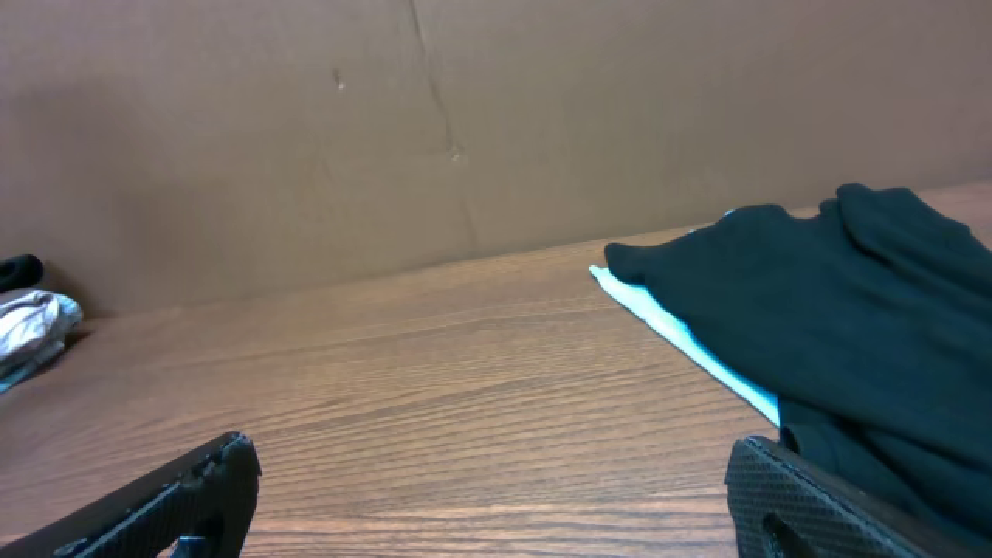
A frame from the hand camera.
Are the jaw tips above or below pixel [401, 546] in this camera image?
In the camera image, the jaw tips are above pixel [401, 546].
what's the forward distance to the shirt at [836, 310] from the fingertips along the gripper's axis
About 258 mm along the axis.
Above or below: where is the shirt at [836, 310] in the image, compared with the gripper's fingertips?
The shirt at [836, 310] appears above the gripper's fingertips in the image.
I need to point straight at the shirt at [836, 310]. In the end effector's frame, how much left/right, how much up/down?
It's 255 mm right and 106 mm down.
